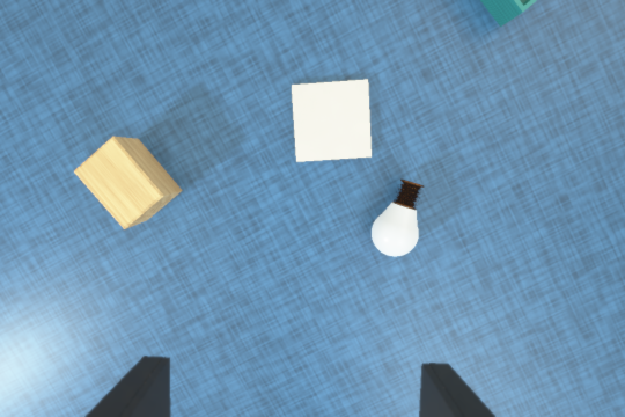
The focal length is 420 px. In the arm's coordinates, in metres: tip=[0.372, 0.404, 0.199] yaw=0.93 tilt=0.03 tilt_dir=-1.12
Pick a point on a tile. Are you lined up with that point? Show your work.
Tile: pixel (331, 121)
Going straight down, the gripper lands at: (301, 247)
Offset right in the picture ≈ 0.019 m
Offset up in the picture ≈ 0.090 m
Picture right, in the arm's axes = (cos(yaw), sin(yaw)) = (cos(0.93), sin(0.93)) = (0.598, 0.802)
Picture up, in the arm's axes = (-sin(yaw), cos(yaw)) = (-0.802, 0.598)
Move = offset right × picture right + offset up × picture up = 0.019 × (0.598, 0.802) + 0.090 × (-0.802, 0.598) = (-0.061, 0.069) m
New position = tip + move = (0.372, 0.404) + (-0.061, 0.069) = (0.311, 0.473) m
Distance to move = √((-0.061)² + 0.069²) = 0.092 m
Lined up (within 0.02 m)? 0.092 ≥ 0.02, so no
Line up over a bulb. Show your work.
Bulb: pixel (398, 222)
Going straight down, the gripper lands at: (301, 247)
Offset right in the picture ≈ 0.062 m
Offset up in the picture ≈ 0.024 m
Picture right, in the arm's axes = (cos(yaw), sin(yaw)) = (cos(0.93), sin(0.93)) = (0.598, 0.802)
Picture up, in the arm's axes = (-sin(yaw), cos(yaw)) = (-0.802, 0.598)
Move = offset right × picture right + offset up × picture up = 0.062 × (0.598, 0.802) + 0.024 × (-0.802, 0.598) = (0.018, 0.064) m
New position = tip + move = (0.372, 0.404) + (0.018, 0.064) = (0.390, 0.468) m
Distance to move = √(0.018² + 0.064²) = 0.066 m
Lined up already (within 0.02 m)? 0.066 ≥ 0.02, so no
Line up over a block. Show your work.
Block: pixel (127, 181)
Going straight down, the gripper lands at: (301, 247)
Offset right in the picture ≈ -0.108 m
Offset up in the picture ≈ 0.048 m
Picture right, in the arm's axes = (cos(yaw), sin(yaw)) = (cos(0.93), sin(0.93)) = (0.598, 0.802)
Picture up, in the arm's axes = (-sin(yaw), cos(yaw)) = (-0.802, 0.598)
Move = offset right × picture right + offset up × picture up = -0.108 × (0.598, 0.802) + 0.048 × (-0.802, 0.598) = (-0.103, -0.058) m
New position = tip + move = (0.372, 0.404) + (-0.103, -0.058) = (0.269, 0.346) m
Distance to move = √((-0.103)² + (-0.058)²) = 0.118 m
Lined up already (within 0.02 m)? 0.118 ≥ 0.02, so no
